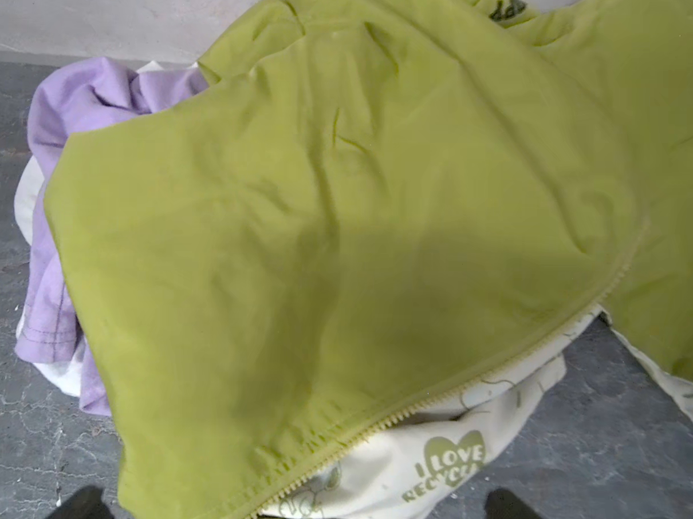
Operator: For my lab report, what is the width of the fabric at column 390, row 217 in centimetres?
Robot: 30.1 centimeters
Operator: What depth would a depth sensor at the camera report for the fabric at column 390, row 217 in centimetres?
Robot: 22.2 centimeters
